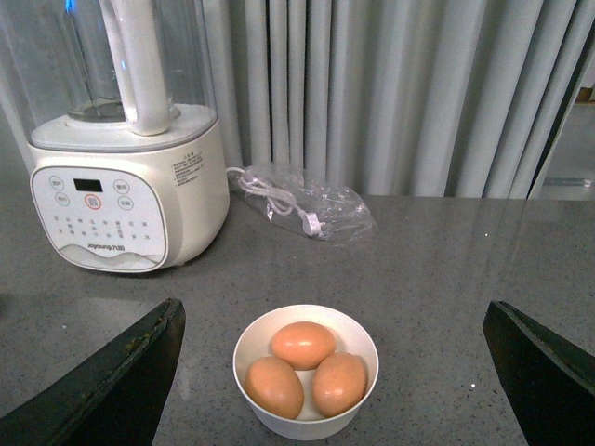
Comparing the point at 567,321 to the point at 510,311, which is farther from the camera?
the point at 567,321

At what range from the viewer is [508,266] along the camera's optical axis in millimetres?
489

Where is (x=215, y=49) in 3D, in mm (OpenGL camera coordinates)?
(-123, 265, -547)

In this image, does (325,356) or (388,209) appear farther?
(388,209)

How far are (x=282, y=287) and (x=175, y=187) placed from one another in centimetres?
17.0

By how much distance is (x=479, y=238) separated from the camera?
0.551 m

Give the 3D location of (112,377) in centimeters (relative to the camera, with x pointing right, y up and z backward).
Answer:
(-3.5, -2.8, -6.8)

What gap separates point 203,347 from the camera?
0.369 m

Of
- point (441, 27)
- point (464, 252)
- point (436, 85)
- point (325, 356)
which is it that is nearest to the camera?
point (325, 356)

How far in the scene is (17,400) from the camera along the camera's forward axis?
317 millimetres

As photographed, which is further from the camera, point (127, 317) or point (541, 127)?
point (541, 127)

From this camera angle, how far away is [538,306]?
1.389 feet

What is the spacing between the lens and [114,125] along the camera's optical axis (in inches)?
15.96

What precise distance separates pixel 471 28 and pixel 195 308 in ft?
1.753

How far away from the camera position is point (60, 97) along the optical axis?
411mm

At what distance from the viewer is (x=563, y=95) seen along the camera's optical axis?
0.567 meters

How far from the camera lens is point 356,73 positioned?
582 millimetres

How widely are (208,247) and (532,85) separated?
0.544 metres

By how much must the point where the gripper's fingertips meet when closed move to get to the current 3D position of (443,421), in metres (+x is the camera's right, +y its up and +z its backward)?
(0.113, -0.138, -0.203)

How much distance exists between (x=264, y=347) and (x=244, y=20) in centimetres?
46.7

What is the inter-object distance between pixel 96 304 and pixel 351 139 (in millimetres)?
464

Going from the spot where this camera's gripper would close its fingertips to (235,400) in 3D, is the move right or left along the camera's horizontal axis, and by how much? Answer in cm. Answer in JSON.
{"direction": "left", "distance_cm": 6.2}

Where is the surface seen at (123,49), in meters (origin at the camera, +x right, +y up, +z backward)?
(-0.167, 0.170, -0.350)

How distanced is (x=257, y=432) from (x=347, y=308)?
16.8 centimetres

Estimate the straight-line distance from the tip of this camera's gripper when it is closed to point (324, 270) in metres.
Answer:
0.378

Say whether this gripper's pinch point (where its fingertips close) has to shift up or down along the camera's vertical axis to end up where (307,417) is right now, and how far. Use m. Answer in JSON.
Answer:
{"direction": "down", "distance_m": 0.130}

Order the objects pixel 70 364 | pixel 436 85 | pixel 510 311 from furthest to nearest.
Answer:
pixel 436 85
pixel 70 364
pixel 510 311
